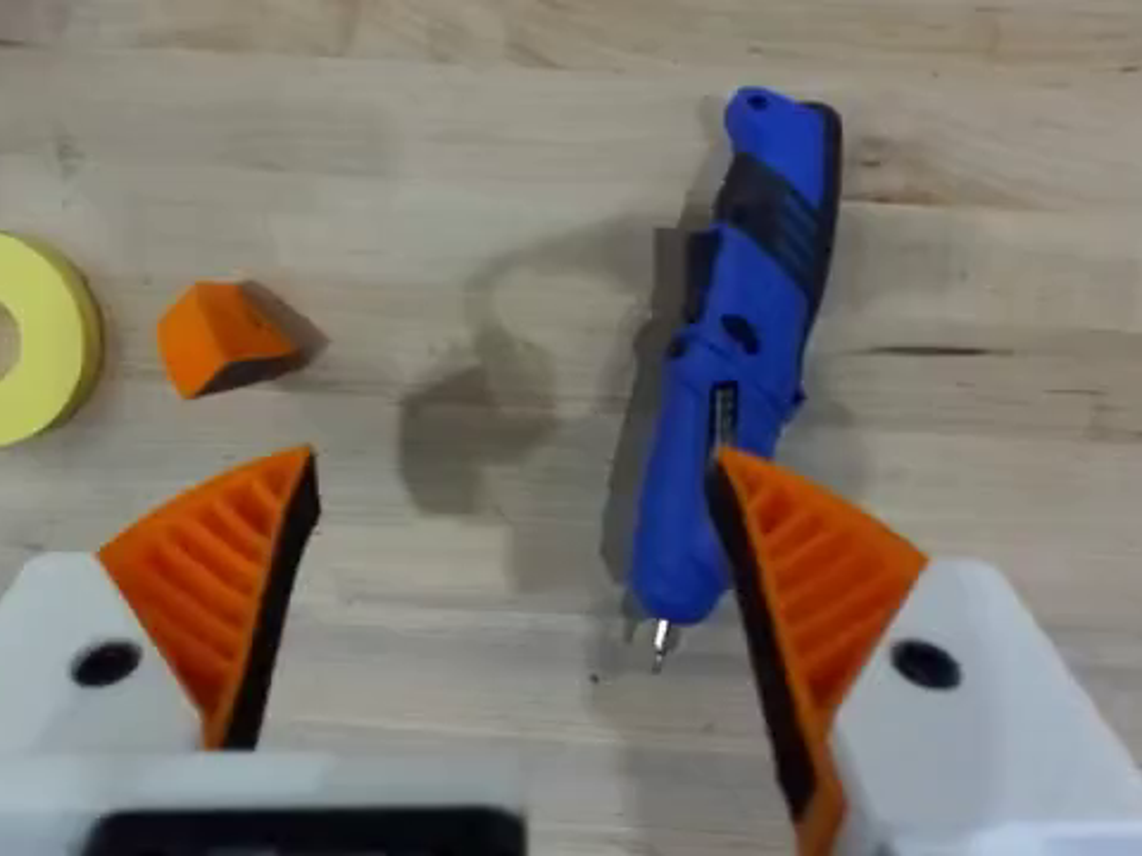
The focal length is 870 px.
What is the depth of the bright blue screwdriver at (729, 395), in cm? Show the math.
True size ≈ 20.1 cm
Endpoints: (684, 625), (789, 98)
Size in the image = √((789 - 684)² + (625 - 98)²) = 537 px
Depth = focal length × true size / size in the image = 870 × 20.1 / 537 = 32.6 cm
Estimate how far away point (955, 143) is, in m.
0.349
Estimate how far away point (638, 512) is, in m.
0.345
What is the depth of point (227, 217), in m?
0.361
